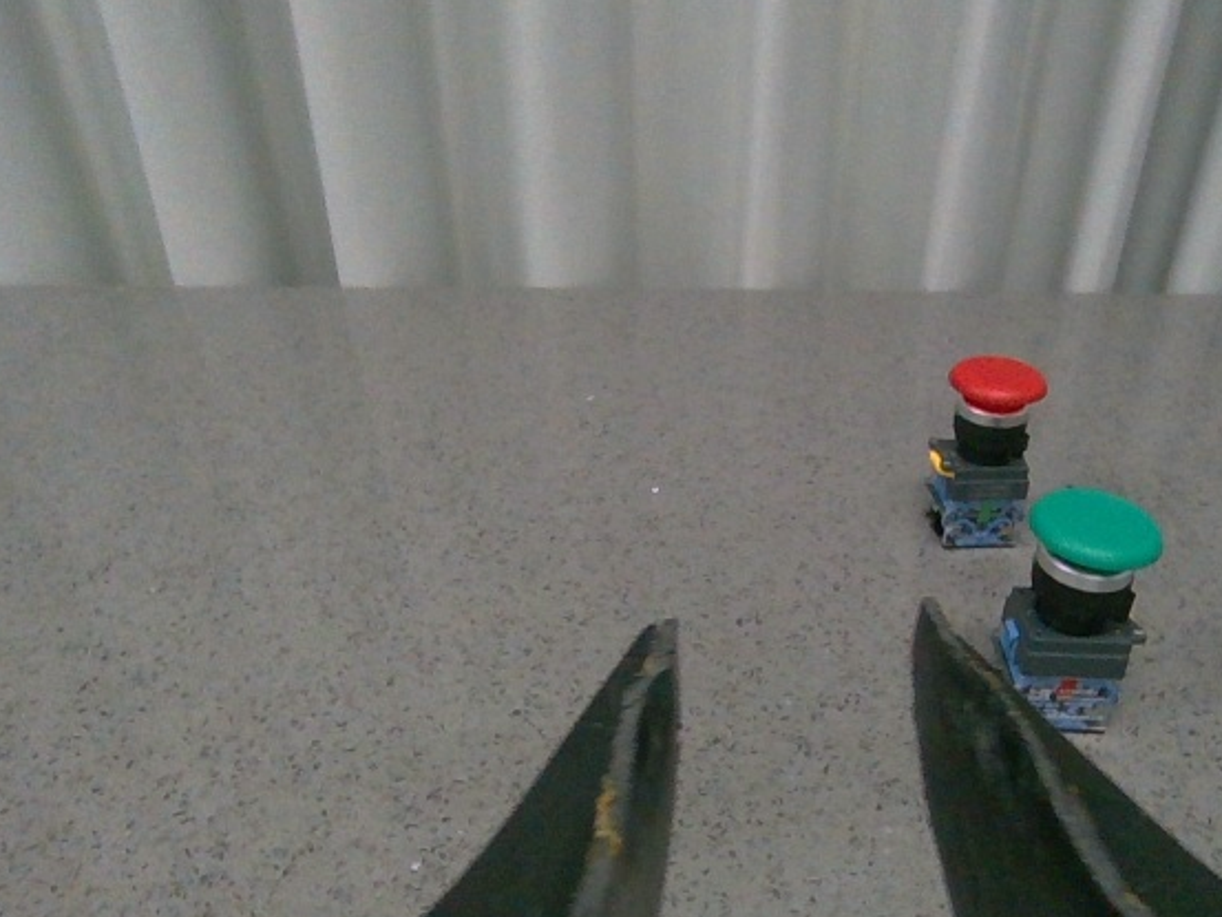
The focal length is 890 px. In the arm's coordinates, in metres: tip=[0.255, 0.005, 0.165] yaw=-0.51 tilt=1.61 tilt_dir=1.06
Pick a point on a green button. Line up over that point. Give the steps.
Green button: at (1101, 531)
Where the gripper would land: below the image
Gap right in the image ≈ 0.106 m
Gap up in the image ≈ 0.130 m
Image right, in the arm's axes = (cos(yaw), sin(yaw)) = (cos(-0.51), sin(-0.51)) = (0.873, -0.488)
Image up, in the arm's axes = (-sin(yaw), cos(yaw)) = (0.488, 0.873)
Move = gap right · image right + gap up · image up = 0.106 · (0.873, -0.488) + 0.130 · (0.488, 0.873) = (0.156, 0.062) m
Target = tip + move = (0.255, 0.005) + (0.156, 0.062) = (0.411, 0.067) m
Distance to move = √(0.156² + 0.062²) = 0.168 m
Already lined up (within 0.02 m)? 0.168 ≥ 0.02, so no
